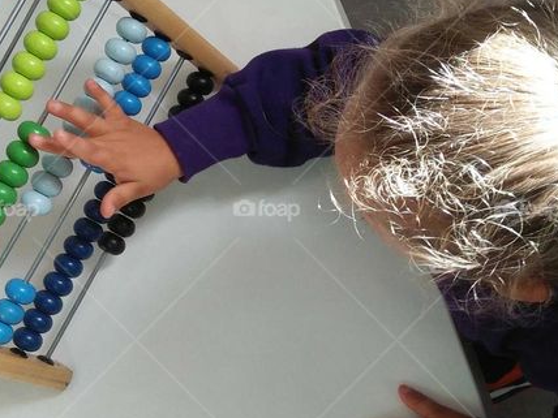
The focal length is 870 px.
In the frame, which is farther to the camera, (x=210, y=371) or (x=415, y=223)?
(x=210, y=371)

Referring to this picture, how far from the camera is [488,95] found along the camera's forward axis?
59cm

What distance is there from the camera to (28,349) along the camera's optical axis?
0.85 meters

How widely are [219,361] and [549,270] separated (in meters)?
0.33

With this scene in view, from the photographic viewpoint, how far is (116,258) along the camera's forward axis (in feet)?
2.93

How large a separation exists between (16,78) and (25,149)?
68mm

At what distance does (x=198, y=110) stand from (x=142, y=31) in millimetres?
94

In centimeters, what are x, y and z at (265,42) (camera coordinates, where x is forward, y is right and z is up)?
(91, -1, 18)

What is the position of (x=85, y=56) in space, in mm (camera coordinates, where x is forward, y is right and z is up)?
(928, -210, 165)

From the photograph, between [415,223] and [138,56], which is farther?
[138,56]

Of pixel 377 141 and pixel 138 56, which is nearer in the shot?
pixel 377 141

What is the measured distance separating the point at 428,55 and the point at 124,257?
0.40 meters

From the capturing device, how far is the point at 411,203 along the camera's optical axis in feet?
2.17

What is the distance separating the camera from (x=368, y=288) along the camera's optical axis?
2.76ft

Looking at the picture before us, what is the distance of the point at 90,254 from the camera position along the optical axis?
2.87 ft

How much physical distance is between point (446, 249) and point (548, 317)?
16cm

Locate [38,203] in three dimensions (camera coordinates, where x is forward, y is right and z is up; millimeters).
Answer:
(835, -233, 5)

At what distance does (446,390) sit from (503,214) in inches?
10.2

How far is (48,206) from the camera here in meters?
0.85

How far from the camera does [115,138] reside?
0.83 m

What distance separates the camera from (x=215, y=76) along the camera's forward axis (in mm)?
907
